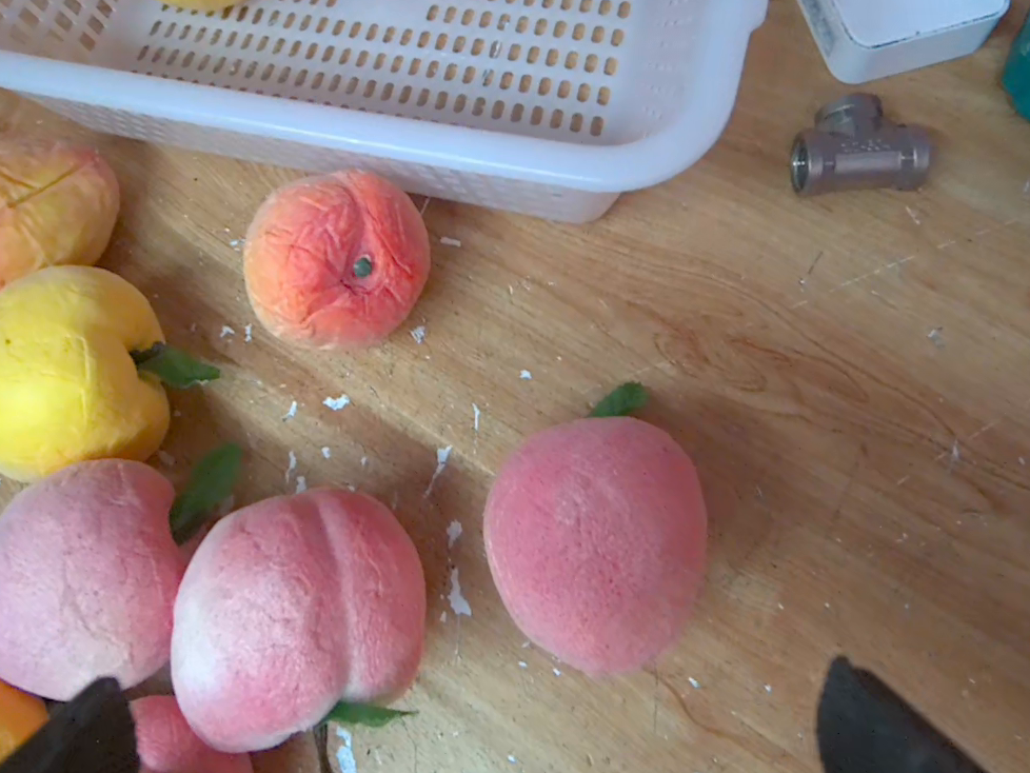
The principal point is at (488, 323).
Assuming the axes x right, y down, z forward, what is the location of the metal tee fitting in centimeters relative to the camera?
[15.3, -5.7, 28.6]
position of the lone pink peach wrt camera, x right, y down, z forward, units centimeters?
[3.3, 6.5, 20.7]
